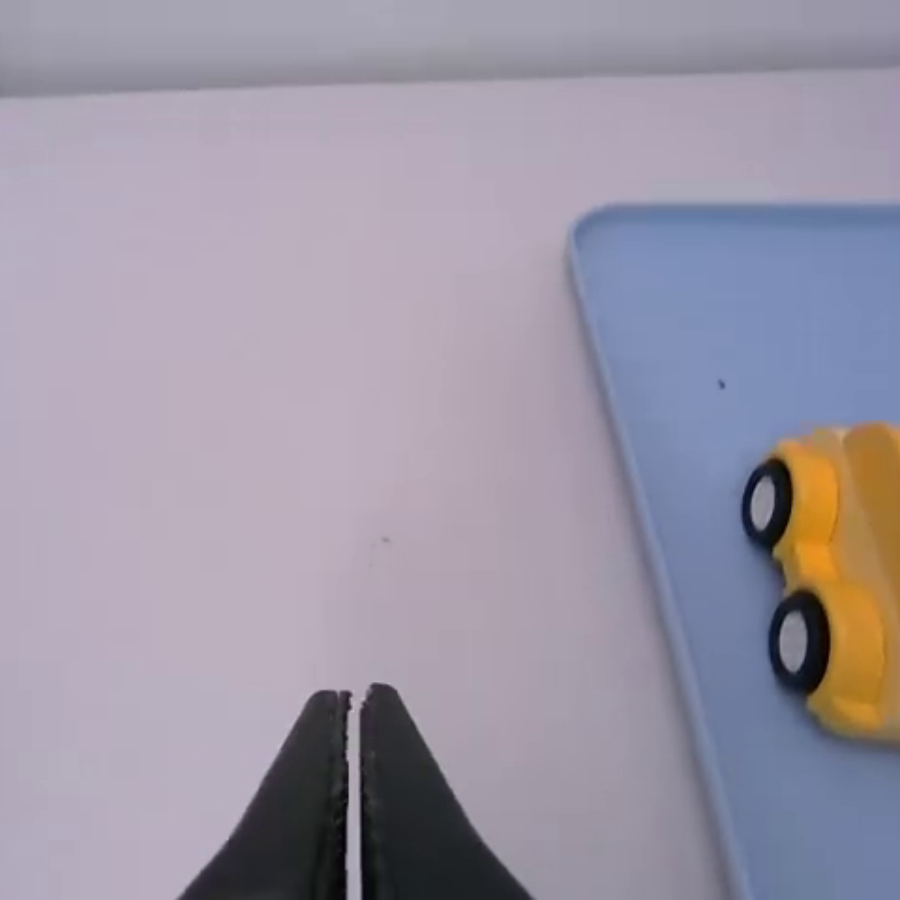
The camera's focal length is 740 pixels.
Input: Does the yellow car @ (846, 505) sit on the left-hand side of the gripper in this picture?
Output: No
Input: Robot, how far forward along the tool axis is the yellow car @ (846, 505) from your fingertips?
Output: 0.114 meters
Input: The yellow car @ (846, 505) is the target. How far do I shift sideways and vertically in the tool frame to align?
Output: Right by 0.142 meters; down by 0.031 meters
